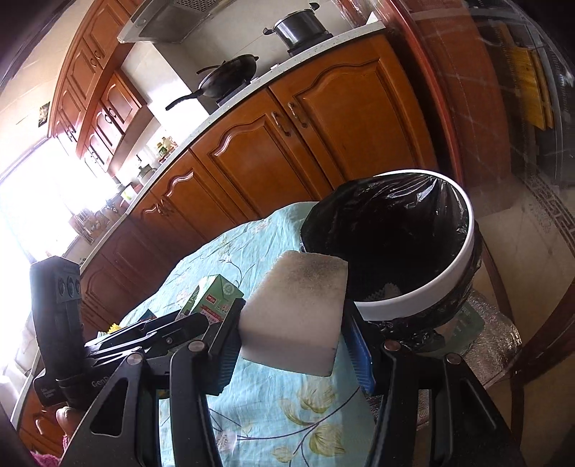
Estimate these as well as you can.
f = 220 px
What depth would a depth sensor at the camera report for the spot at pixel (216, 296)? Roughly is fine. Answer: 179 mm.
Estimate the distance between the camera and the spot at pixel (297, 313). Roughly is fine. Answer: 101 mm.
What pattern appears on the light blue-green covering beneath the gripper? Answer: It bears a floral pattern with thin, dark, branching stems.
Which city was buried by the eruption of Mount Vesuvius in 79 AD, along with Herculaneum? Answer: The Roman city of Pompeii was buried by that eruption.
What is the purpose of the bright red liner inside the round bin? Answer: The liner inside the bin is black rather than red, and it appears to serve as a bag for collecting waste.
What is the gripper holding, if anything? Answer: A pale, whitish object with rounded corners
